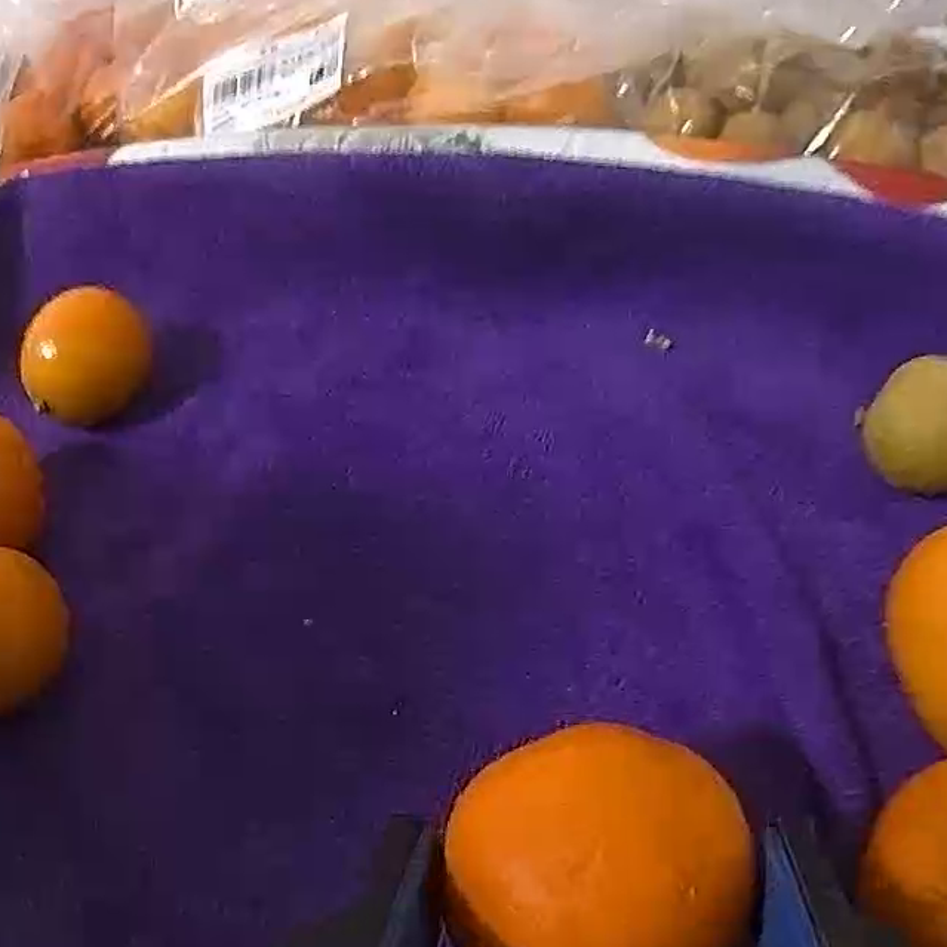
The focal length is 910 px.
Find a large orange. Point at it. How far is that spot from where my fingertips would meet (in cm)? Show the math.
Where the fingertips would meet: at (605, 860), depth ≈ 12.9 cm
Large orange: at (599, 854), depth ≈ 10.4 cm
Forward = object depth - fingertip depth = 10.4 - 12.9 = -2.5 cm
Right of the fingertips ≈ -0.1 cm
Down from the fingertips ≈ -0.8 cm
Straight-line distance = √(forward² + right² + down²) = √((-2.5)² + (-0.1)² + (-0.8)²) = 2.6 cm
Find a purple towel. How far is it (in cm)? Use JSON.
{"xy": [476, 460], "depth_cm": 18.3}
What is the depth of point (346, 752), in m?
0.15
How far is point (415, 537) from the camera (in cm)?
17.3
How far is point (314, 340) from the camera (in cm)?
20.5
